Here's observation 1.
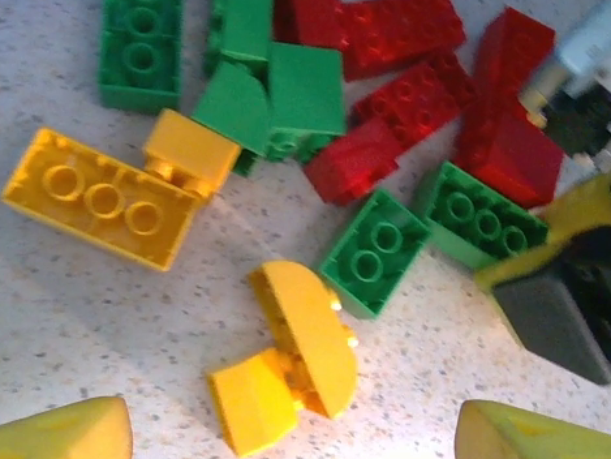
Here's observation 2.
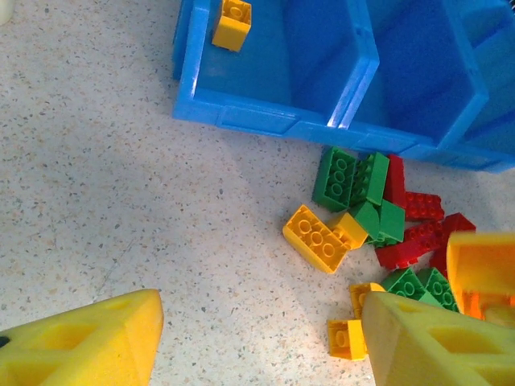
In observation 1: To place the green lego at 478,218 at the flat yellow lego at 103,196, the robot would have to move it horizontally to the left in the image.
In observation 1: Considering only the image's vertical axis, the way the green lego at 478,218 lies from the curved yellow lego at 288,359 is up.
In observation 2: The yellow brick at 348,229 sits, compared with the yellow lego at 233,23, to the right in the photo.
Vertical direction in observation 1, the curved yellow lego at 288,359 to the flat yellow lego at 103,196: up.
